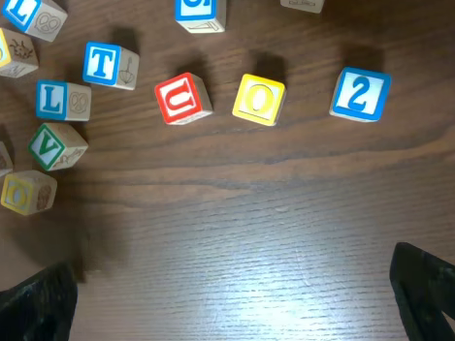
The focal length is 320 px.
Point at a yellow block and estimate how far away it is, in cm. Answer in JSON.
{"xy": [259, 100], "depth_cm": 21.6}
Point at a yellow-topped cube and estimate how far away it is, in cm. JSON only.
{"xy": [5, 46], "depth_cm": 25.9}
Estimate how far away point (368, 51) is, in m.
0.224
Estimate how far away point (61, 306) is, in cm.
8.8
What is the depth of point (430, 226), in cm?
22.6
